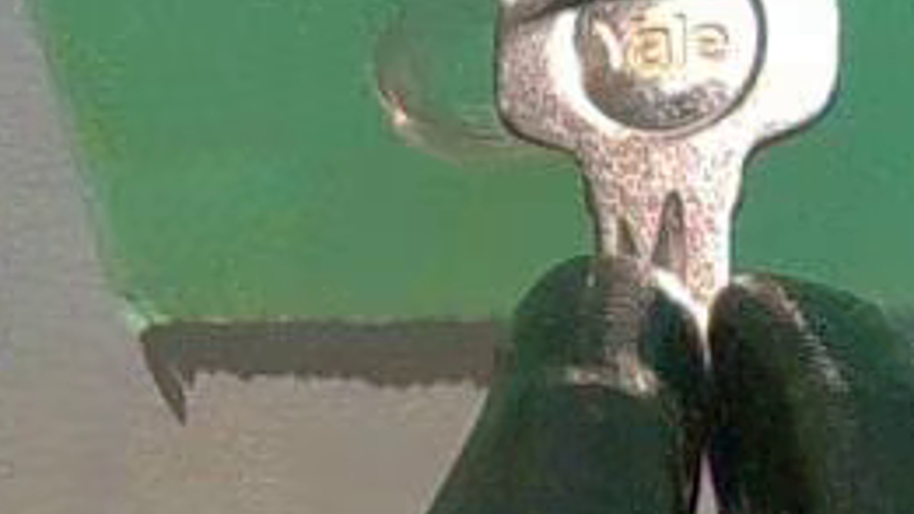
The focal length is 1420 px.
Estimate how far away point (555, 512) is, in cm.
7.0
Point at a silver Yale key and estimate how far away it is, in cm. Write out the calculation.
Position in the image: (656, 89)
Opposite edges: (506, 124), (807, 124)
Size in pixels = 807 - 506 = 301 px
Actual size: about 2.5 cm
Depth = focal length * actual size / size in pixels = 1420 * 2.5 / 301 = 11.8 cm
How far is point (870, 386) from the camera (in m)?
0.079
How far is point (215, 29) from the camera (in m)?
0.167
